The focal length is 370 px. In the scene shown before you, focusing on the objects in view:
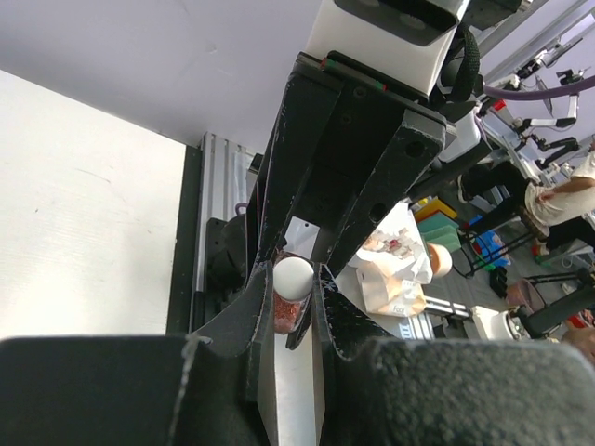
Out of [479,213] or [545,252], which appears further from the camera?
[545,252]

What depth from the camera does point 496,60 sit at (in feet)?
9.060

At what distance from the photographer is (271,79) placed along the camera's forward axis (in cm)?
65.1

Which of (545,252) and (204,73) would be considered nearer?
(204,73)

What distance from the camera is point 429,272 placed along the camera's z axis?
2.538ft

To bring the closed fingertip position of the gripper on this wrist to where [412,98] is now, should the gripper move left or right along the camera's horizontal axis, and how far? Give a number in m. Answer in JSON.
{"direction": "right", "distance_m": 0.054}

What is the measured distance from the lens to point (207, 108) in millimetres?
689

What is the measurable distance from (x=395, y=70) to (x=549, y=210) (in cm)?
306.8

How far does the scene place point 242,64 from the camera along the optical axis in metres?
0.622

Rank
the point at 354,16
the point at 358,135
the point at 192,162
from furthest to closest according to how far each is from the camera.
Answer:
the point at 192,162
the point at 358,135
the point at 354,16

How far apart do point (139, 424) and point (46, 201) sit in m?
0.546

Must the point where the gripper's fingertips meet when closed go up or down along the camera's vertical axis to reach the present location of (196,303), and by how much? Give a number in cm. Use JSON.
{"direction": "down", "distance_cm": 9.2}

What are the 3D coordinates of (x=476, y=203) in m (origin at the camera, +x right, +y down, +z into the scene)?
(1.757, -0.255, 3.616)

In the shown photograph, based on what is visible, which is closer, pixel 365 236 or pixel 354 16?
pixel 354 16

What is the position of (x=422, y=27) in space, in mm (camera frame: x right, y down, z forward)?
(43, -71, 127)

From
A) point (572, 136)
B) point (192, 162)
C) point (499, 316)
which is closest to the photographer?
point (192, 162)

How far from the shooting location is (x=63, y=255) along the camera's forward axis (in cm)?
45.2

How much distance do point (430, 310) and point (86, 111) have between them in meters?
0.834

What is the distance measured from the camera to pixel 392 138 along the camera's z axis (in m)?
0.158

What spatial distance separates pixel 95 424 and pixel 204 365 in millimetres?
14

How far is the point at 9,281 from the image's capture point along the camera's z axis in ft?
1.323

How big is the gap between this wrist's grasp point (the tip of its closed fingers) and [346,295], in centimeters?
61.5

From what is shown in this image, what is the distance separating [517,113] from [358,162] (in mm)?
3652

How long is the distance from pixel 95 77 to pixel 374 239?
626mm

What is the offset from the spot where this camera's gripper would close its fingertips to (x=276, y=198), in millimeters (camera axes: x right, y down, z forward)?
(-10, -32, 27)

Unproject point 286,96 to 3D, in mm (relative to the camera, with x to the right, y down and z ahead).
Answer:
(-6, -57, 156)

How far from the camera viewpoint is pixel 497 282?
3.438 m
